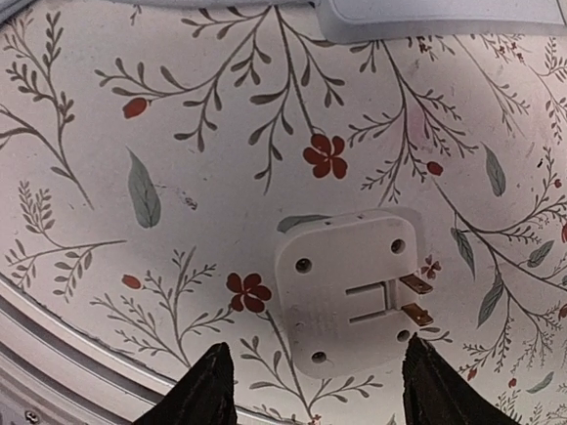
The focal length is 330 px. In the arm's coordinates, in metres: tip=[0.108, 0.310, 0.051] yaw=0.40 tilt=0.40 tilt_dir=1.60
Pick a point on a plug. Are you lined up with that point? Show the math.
Plug: at (350, 288)
Going straight down, the gripper lands at: (308, 325)
Offset right in the picture ≈ 0.016 m
Offset up in the picture ≈ 0.014 m
Picture right, in the arm's axes = (cos(yaw), sin(yaw)) = (cos(0.40), sin(0.40)) = (0.921, 0.389)
Picture up, in the arm's axes = (-sin(yaw), cos(yaw)) = (-0.389, 0.921)
Move = offset right × picture right + offset up × picture up = 0.016 × (0.921, 0.389) + 0.014 × (-0.389, 0.921) = (0.009, 0.019) m
New position = tip + move = (0.108, 0.310) + (0.009, 0.019) = (0.117, 0.329) m
Length of the move = √(0.009² + 0.019²) = 0.021 m
Lined up (within 0.02 m)? 0.021 ≥ 0.02, so no
